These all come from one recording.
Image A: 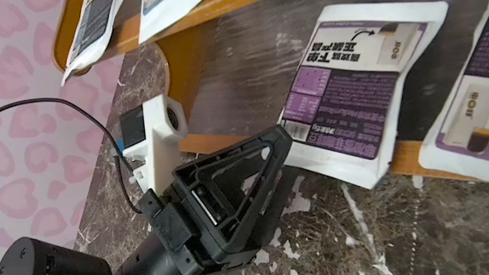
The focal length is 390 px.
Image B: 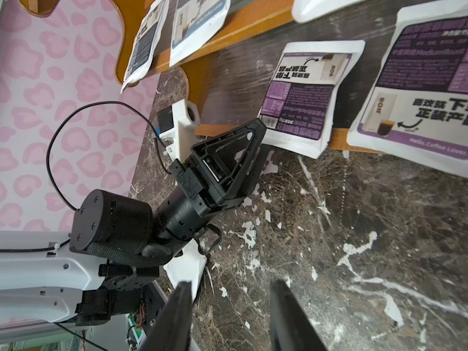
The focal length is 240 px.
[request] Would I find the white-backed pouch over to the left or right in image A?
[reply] right
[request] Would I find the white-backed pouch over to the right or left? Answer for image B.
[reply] right
